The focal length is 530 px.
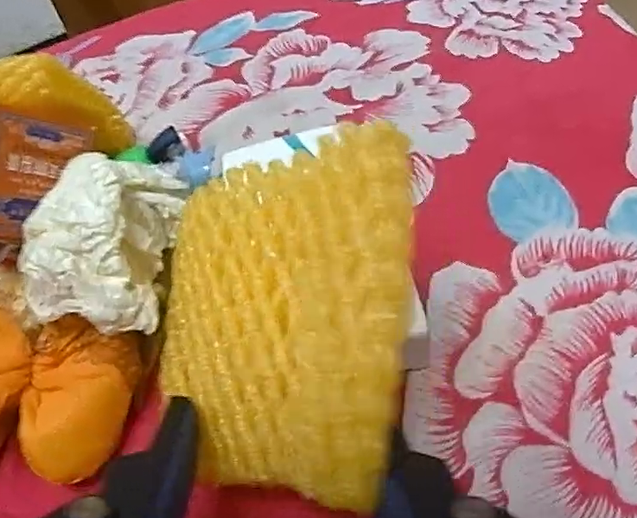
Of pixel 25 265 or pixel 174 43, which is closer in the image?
pixel 25 265

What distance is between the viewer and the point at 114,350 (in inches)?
5.57

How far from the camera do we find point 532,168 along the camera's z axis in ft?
0.60

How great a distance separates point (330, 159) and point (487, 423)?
78 millimetres

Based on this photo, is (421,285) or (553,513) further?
(421,285)

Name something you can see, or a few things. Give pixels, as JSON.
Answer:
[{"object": "yellow foam fruit net", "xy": [290, 298]}]

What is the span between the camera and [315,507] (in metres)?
0.12

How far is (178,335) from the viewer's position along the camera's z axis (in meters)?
0.13

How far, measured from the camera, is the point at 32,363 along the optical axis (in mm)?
138

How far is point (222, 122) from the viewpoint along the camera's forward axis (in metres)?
0.23

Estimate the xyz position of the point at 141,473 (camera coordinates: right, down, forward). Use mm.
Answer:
(-32, 39, 88)

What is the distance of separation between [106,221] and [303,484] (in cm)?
8.3

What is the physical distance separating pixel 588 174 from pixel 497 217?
0.04 meters

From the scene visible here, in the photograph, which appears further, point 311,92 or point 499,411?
point 311,92

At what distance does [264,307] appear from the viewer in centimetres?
11.6

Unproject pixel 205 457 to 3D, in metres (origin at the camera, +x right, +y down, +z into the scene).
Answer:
(-0.026, 0.047, 0.118)

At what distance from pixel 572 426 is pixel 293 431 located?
0.07 m

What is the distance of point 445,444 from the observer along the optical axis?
129 mm
